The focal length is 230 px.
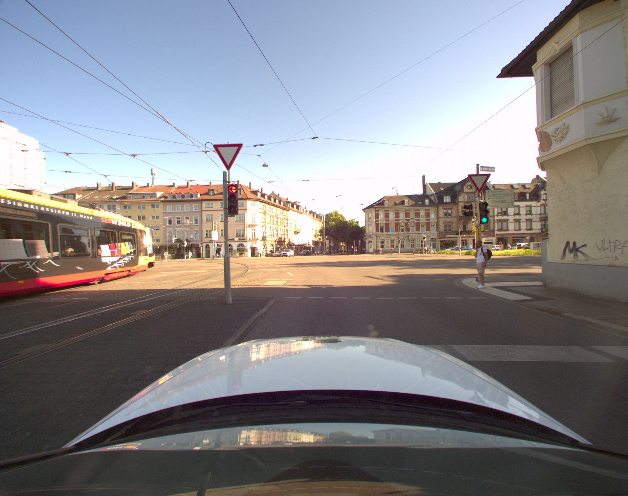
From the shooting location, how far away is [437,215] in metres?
57.3

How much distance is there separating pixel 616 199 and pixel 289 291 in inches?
355

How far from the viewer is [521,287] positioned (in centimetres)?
784

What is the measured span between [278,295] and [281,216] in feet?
219

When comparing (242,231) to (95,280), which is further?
(242,231)

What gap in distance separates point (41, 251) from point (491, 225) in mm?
71166

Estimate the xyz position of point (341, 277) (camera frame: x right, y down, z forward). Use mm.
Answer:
(1099, 1500, 11366)

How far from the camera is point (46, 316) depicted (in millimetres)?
5259

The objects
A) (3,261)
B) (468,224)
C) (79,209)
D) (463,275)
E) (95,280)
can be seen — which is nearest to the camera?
(3,261)

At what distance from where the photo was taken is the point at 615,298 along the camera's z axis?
5.79 metres

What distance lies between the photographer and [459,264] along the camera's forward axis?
18227 millimetres

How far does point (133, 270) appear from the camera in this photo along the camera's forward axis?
14.3m

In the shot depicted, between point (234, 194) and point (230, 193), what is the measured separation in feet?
0.42

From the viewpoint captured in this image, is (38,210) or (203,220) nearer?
(38,210)

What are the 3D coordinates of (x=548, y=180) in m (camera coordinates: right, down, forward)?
(7.32, -2.07, 7.47)

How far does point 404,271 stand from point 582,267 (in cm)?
772

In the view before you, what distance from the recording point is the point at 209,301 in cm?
655

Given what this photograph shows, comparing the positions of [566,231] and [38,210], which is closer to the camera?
[566,231]

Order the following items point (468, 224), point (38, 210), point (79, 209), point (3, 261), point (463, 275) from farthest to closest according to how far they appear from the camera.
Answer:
point (468, 224)
point (463, 275)
point (79, 209)
point (38, 210)
point (3, 261)

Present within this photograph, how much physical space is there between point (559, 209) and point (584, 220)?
0.80m

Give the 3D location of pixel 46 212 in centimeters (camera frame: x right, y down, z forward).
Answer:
(-905, -113, 782)

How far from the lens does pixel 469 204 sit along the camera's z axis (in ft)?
30.3

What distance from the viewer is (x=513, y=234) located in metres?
56.9
